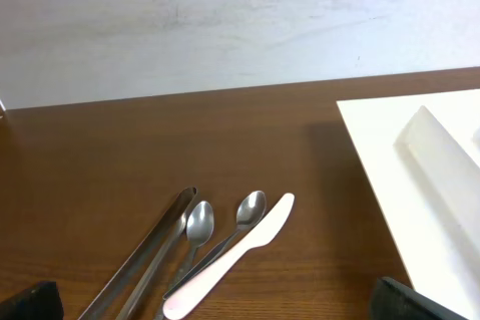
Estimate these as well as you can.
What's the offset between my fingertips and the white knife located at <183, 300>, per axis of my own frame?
Left: 26 mm / down: 128 mm / forward: 121 mm.
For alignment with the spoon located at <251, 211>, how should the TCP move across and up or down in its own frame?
Right: 34 mm / down: 93 mm.
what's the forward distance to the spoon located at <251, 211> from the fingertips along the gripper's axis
Roughly 202 mm.
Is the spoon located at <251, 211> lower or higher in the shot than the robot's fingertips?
Higher.
